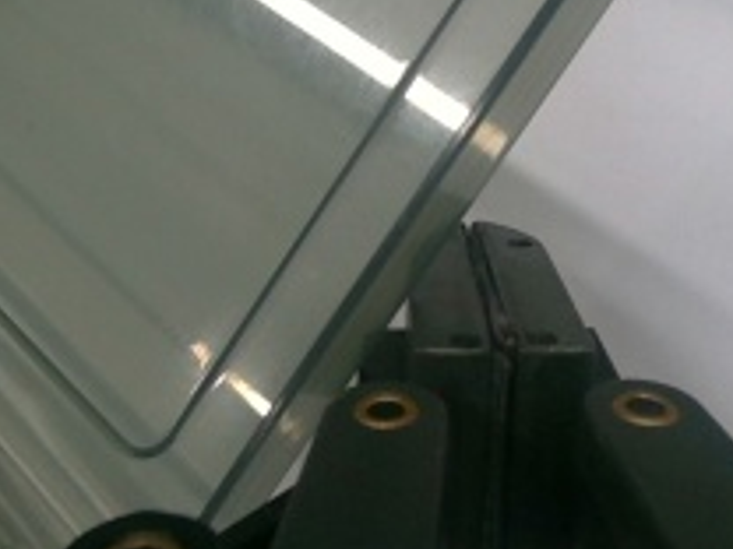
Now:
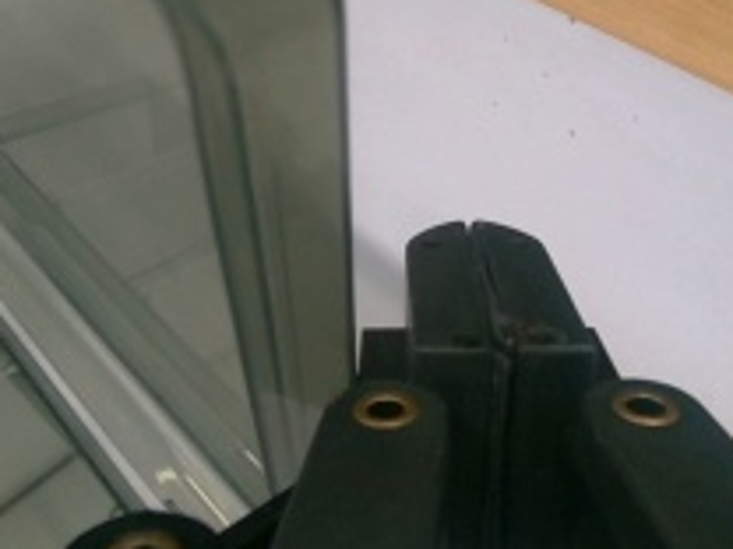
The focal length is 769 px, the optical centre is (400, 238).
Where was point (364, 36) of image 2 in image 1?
out of view
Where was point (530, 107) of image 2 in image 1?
out of view
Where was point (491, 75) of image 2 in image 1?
out of view
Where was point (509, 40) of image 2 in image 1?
out of view
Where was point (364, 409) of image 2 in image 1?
on the gripper
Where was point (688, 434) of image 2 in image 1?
on the gripper
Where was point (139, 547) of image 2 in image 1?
on the gripper
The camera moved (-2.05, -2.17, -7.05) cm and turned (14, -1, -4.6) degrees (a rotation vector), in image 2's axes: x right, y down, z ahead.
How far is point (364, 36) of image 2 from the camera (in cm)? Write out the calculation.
Match in image 1: out of view, so can't triangulate
Estimated depth ~ 32.5 cm
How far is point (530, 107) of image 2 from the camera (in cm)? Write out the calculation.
Match in image 1: out of view, so can't triangulate
Estimated depth ~ 28.8 cm
